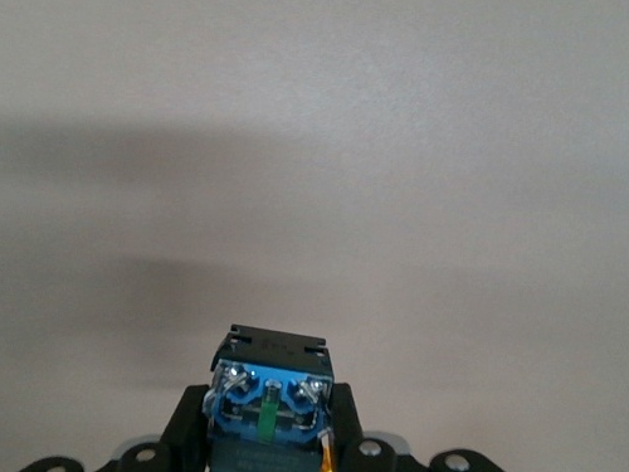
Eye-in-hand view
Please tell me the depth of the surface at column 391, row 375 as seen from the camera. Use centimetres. ~31.0 cm
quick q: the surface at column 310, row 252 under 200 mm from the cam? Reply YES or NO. NO
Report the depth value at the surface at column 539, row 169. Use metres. ~0.292 m
